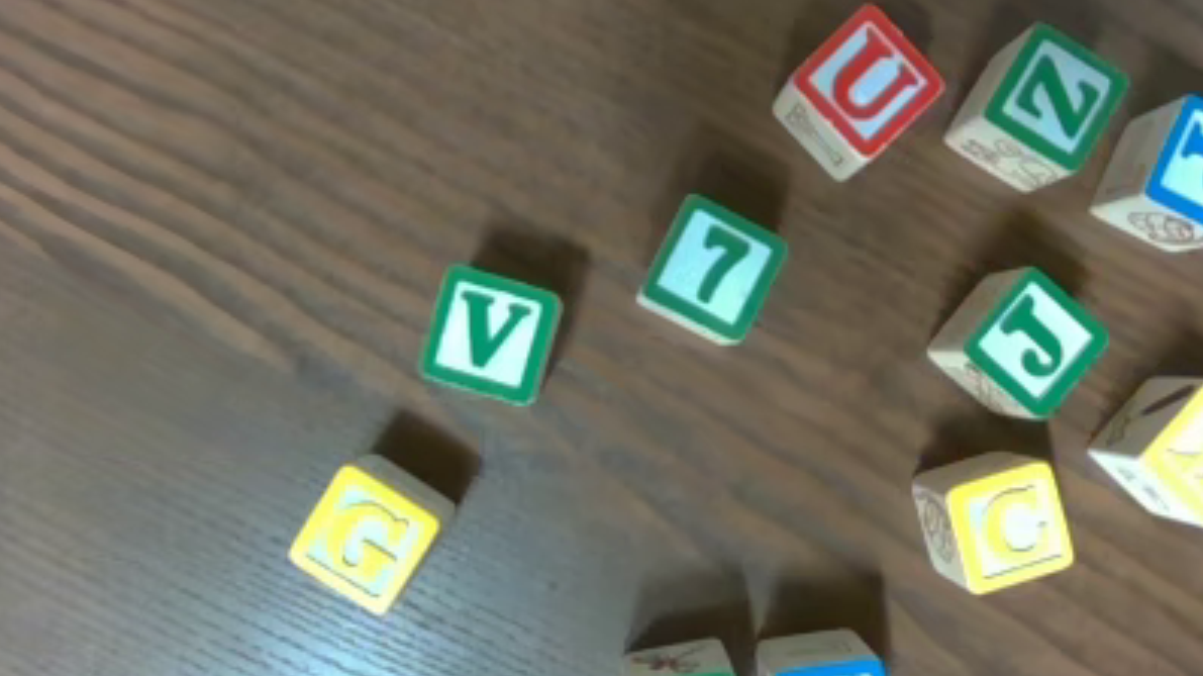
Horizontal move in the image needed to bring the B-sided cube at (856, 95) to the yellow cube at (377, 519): left.
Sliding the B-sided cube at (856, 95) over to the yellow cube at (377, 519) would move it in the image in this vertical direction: down.
